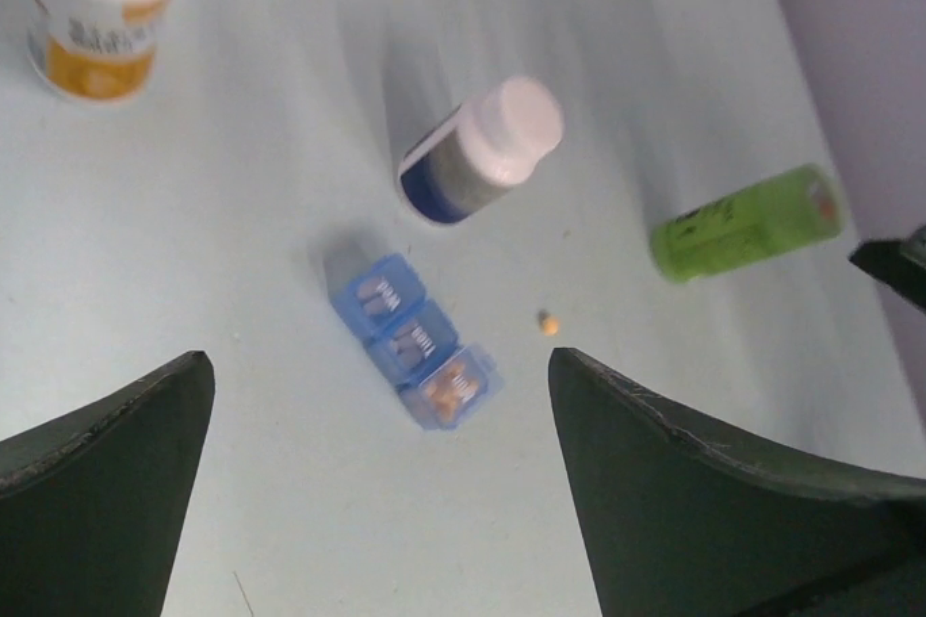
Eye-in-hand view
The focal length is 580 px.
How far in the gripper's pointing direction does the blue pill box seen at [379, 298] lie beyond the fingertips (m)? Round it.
0.10 m

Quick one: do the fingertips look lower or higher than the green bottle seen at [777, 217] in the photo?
lower

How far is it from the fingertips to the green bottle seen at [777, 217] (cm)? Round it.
33 cm

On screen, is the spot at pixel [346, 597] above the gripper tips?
no

